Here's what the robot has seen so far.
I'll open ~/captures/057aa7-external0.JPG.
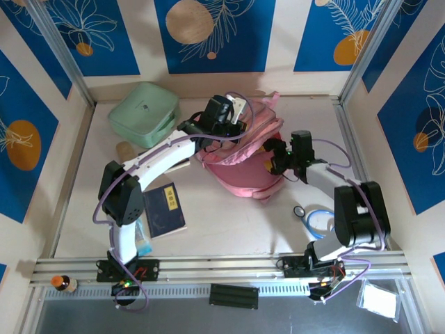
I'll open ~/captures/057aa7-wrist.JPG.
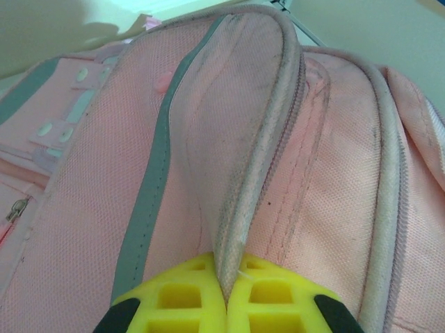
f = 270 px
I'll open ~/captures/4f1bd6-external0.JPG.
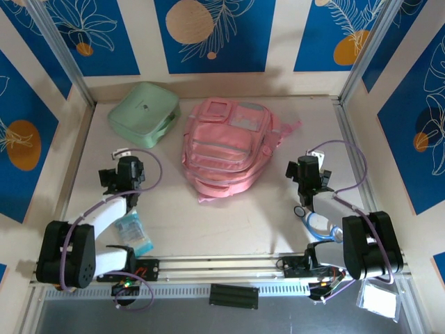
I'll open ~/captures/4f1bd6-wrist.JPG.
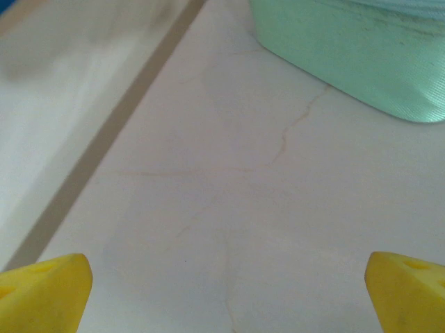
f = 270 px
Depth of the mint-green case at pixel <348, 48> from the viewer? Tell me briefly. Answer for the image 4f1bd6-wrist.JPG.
Maybe 19.6 cm.
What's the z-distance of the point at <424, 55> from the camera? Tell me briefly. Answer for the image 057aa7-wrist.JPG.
Roughly 47.0 cm.
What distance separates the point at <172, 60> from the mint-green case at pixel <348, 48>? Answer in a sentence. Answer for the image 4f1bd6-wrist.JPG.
The distance is about 22.3 cm.
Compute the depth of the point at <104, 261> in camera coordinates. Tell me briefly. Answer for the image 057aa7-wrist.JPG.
Roughly 11.9 cm.
